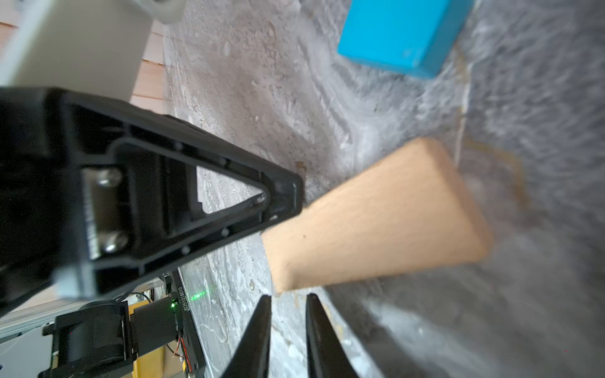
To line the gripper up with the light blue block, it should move 2.8cm to the right and 9.6cm up.
